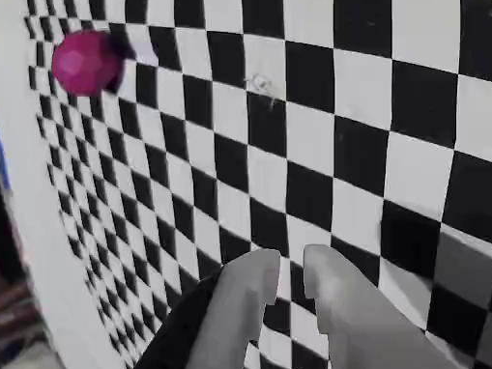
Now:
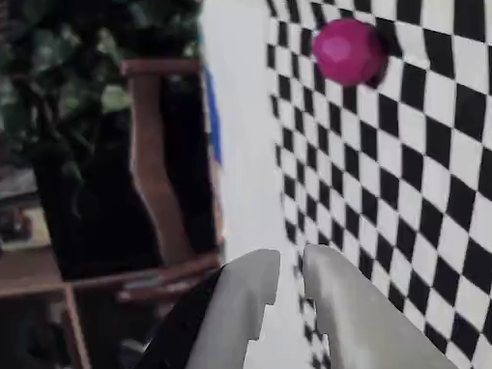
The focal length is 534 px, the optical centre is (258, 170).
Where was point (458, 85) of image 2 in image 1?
[184, 76]
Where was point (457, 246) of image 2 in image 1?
[211, 236]
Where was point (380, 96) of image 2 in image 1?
[119, 100]
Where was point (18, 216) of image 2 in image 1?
out of view
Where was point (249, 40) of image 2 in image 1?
[15, 64]
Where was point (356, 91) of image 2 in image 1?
[100, 99]
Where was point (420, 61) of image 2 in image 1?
[150, 59]
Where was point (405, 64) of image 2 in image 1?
[137, 64]
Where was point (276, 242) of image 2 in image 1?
[66, 260]
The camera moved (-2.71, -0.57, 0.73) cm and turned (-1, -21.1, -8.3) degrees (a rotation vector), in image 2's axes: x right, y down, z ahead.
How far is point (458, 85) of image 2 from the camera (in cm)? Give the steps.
In image 1: (184, 76)
Lens distortion: too large to triangulate
Depth by eye ~ 19.8 cm
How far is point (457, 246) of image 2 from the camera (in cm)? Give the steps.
In image 1: (211, 236)
Lens distortion: too large to triangulate
Depth by eye ~ 21.6 cm
